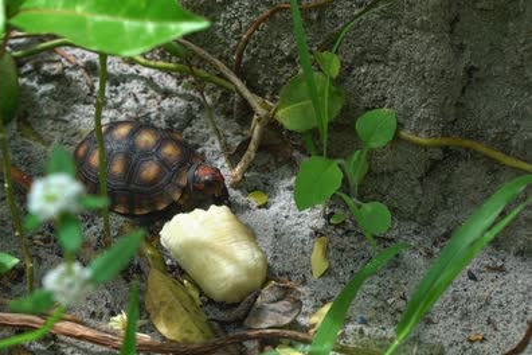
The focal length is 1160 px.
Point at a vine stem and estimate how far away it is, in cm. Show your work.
Location: (7, 163)
Edge pixels: (4, 36), (28, 289)
Size in the image = √((28 - 4)² + (289 - 36)²) = 254 px
Physical size ≈ 13.4 cm
Depth = focal length × physical size / size in the image = 1160 × 13.4 / 254 = 61.2 cm
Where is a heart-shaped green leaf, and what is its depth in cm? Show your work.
Location: (302, 102)
Edge pixels: (274, 116), (341, 89)
Size in the image = √((341 - 274)² + (116 - 89)²) = 72 px
Physical size ≈ 4.7 cm
Depth = focal length × physical size / size in the image = 1160 × 4.7 / 72 = 75.7 cm
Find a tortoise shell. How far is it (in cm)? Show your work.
Location: (137, 167)
Edge pixels: (74, 156), (188, 176)
Size in the image = √((188 - 74)² + (176 - 156)²) = 116 px
Physical size ≈ 8.0 cm
Depth = focal length × physical size / size in the image = 1160 × 8.0 / 116 = 80.0 cm
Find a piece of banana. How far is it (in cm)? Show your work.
Location: (216, 252)
Edge pixels: (175, 217), (258, 288)
Size in the image = √((258 - 175)² + (288 - 217)²) = 109 px
Physical size ≈ 6.9 cm
Depth = focal length × physical size / size in the image = 1160 × 6.9 / 109 = 73.4 cm
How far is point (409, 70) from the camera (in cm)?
73.4
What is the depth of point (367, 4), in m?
0.74
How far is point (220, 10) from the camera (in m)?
0.79
